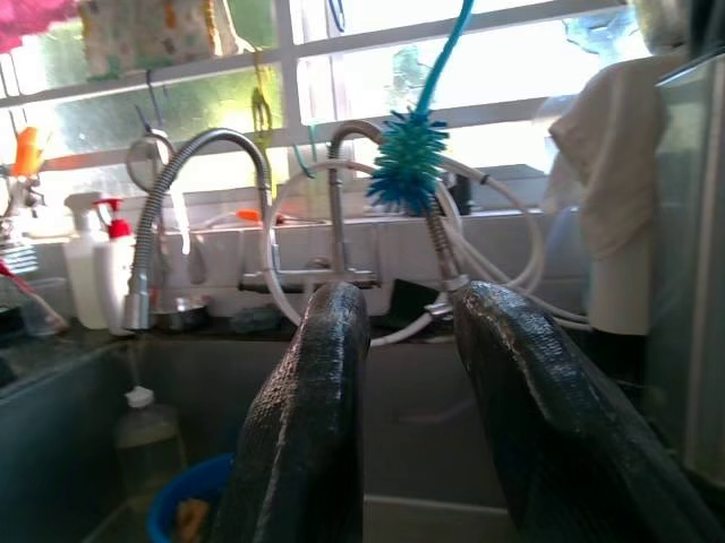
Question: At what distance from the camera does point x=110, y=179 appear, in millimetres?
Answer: Around 688 millimetres.

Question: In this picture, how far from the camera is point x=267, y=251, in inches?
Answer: Its depth is about 22.5 inches.

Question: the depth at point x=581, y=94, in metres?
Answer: 0.393 metres from the camera.

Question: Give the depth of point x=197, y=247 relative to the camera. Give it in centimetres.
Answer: The camera is 66.1 centimetres from point x=197, y=247.

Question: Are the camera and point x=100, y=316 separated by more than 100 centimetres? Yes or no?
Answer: no

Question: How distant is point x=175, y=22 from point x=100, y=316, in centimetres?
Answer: They're about 43.3 centimetres apart.

